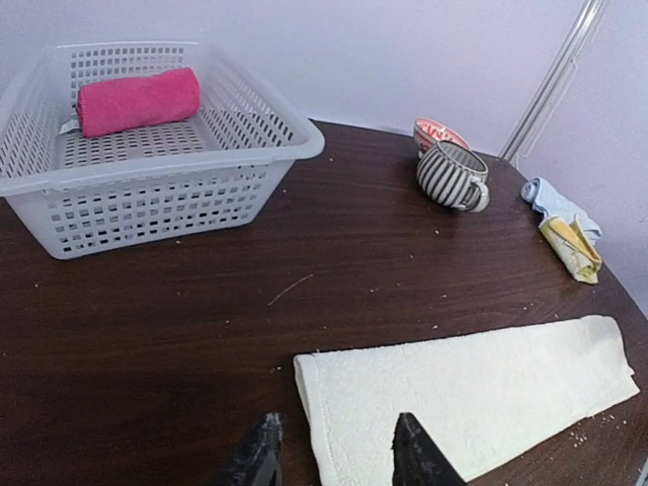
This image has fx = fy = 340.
Prompt: how much sideways and how much vertical for the gripper to target the bright pink towel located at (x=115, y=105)
Response: 9.9 in to the left and 4.4 in up, roughly.

Prompt: How far ahead of the fingertips is the bright pink towel, measured along the gripper's pointing direction?
Response: Roughly 11.3 in.

